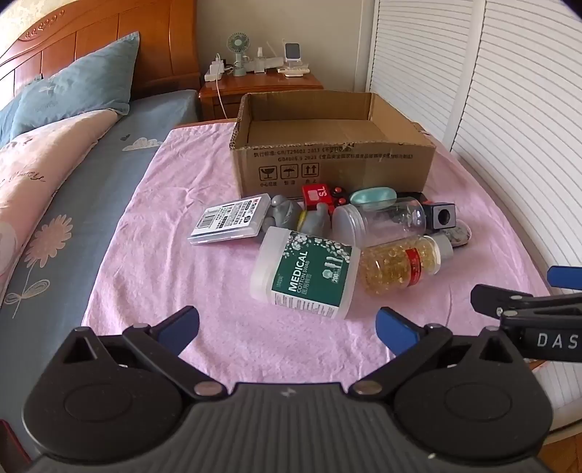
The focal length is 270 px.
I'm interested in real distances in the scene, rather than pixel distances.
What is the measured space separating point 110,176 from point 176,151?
25.5 centimetres

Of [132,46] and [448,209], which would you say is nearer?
[448,209]

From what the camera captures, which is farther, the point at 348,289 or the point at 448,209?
the point at 448,209

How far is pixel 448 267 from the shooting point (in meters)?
0.263

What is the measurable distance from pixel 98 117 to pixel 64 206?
15.87 inches

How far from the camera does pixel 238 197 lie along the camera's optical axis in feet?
1.117

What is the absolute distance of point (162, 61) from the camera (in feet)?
2.858

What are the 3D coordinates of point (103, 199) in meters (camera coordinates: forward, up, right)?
(0.478, 0.096, -0.395)

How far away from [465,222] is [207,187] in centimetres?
35.7

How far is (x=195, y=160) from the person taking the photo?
40.8cm

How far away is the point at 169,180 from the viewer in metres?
0.372

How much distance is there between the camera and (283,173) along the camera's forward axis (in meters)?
0.301

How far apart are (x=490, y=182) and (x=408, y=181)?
41.0 cm

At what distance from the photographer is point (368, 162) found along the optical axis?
11.72 inches

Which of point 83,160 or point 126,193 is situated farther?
point 83,160

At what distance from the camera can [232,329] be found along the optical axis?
0.727ft

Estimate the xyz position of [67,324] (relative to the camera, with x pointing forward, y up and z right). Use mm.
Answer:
(290, -119, -328)

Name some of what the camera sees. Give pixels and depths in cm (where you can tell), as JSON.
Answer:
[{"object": "green-labelled cotton swab tub", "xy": [307, 276], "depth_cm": 20.9}, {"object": "empty open cardboard box", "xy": [338, 168], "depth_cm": 30.2}, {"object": "pink cloth", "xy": [164, 233], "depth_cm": 30.0}, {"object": "red toy", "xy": [318, 195], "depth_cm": 30.0}, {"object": "clear jar", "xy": [378, 221]}, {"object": "flat clear case", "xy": [231, 222]}]
